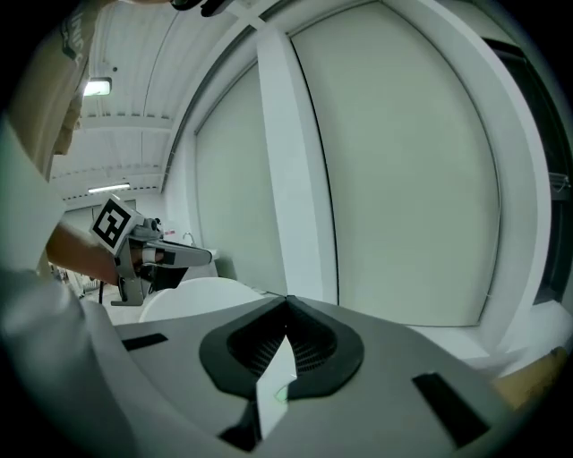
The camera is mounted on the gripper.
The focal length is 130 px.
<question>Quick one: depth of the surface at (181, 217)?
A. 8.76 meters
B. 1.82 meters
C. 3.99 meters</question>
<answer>B. 1.82 meters</answer>
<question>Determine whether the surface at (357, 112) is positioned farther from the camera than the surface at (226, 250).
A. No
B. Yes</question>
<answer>A. No</answer>
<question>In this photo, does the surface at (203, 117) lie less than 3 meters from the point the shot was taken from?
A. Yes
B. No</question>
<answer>A. Yes</answer>
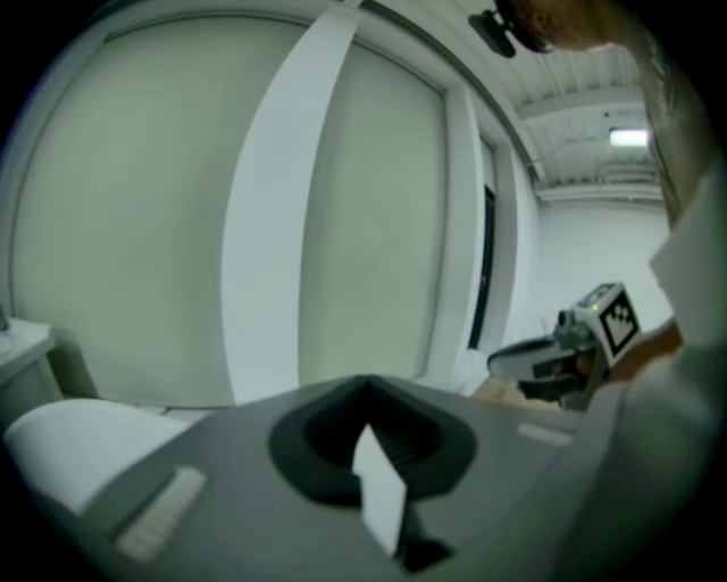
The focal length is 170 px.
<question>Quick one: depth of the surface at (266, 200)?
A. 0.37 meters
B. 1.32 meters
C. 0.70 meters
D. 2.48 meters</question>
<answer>A. 0.37 meters</answer>
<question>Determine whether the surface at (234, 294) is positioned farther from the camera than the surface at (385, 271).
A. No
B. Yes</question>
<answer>A. No</answer>
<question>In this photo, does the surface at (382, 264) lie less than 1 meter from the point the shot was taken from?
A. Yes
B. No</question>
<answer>A. Yes</answer>
